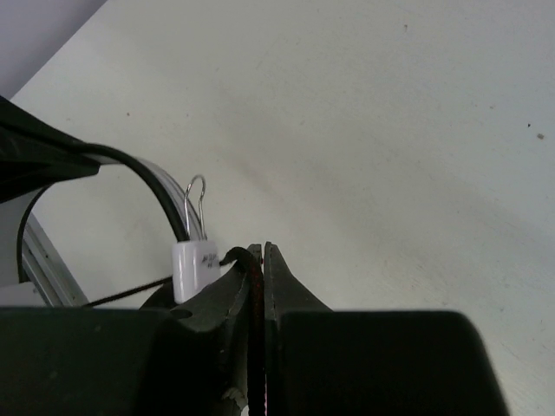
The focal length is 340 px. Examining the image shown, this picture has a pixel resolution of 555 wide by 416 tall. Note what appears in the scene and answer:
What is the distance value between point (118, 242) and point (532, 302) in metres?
0.467

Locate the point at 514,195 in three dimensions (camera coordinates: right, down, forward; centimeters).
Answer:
(23.4, -1.8, 33.2)

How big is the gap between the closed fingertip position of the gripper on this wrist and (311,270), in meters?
0.225

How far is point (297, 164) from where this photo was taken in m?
0.410

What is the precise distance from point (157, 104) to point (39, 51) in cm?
31.6

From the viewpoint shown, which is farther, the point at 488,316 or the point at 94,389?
the point at 488,316

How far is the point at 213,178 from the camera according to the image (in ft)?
1.434

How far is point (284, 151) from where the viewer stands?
42.0 cm

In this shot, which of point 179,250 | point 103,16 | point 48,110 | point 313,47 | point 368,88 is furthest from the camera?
point 103,16

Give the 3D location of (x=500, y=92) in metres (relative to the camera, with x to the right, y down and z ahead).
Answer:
(0.243, -0.132, 0.366)

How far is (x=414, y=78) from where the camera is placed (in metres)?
0.401

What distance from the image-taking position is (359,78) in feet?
1.385

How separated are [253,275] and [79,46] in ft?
2.266

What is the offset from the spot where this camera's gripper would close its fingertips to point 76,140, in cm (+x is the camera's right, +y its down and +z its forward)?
(-12.5, -6.4, 7.1)

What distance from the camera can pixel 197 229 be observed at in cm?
21.6

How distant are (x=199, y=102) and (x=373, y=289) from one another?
345mm

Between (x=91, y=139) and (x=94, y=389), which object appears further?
(x=91, y=139)

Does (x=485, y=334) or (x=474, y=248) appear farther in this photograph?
(x=474, y=248)

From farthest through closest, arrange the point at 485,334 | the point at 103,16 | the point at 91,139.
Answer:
the point at 103,16, the point at 91,139, the point at 485,334

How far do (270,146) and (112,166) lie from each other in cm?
24.3

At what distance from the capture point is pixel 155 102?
0.508 metres

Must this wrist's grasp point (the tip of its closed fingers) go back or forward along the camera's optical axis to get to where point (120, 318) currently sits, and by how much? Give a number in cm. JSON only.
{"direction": "back", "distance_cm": 11.6}

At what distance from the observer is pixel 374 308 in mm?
337

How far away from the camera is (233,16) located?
517 mm

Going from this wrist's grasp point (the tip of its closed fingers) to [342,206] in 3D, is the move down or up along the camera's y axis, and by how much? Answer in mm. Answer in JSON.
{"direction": "up", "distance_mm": 24}

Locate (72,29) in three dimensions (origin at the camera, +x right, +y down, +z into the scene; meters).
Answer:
(-0.389, -0.347, 0.635)

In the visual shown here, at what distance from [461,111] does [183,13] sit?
0.456 m
